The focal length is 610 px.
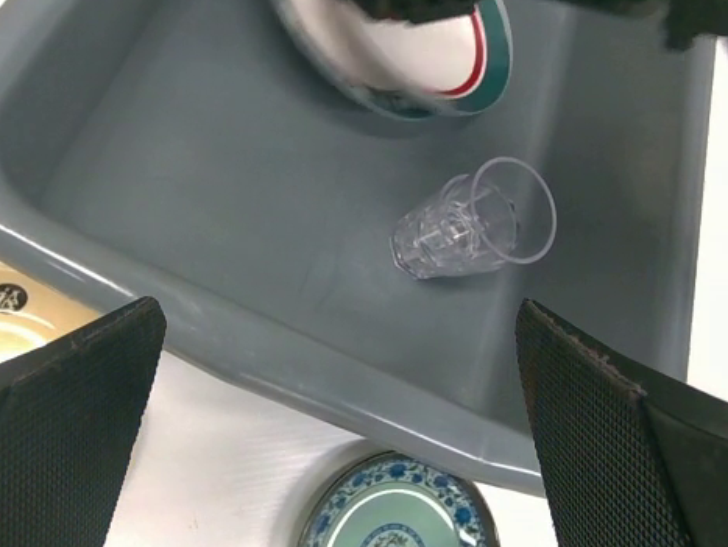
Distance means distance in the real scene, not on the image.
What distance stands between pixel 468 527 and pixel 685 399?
14.45 inches

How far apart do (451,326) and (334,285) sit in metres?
0.096

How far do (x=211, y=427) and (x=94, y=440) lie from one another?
0.849 ft

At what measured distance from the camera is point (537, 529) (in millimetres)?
452

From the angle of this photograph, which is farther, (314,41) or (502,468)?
(314,41)

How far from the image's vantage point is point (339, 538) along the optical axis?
380mm

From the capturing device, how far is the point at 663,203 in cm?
38.8

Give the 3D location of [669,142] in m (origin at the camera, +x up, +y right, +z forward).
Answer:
(0.088, 0.205, 0.406)

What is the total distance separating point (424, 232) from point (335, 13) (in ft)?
0.510

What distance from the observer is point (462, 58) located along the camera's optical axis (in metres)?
0.450

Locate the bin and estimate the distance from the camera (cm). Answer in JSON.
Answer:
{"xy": [97, 158], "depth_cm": 35.0}

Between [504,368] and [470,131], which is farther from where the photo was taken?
[470,131]

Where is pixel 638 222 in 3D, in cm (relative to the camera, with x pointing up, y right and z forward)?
(3.4, 18.0, 39.9)

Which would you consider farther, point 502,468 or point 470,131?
point 470,131

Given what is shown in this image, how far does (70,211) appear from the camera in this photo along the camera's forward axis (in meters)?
0.338

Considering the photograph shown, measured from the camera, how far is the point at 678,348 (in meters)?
0.347

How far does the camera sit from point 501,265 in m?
0.375

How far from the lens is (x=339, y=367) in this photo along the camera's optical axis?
0.242 metres
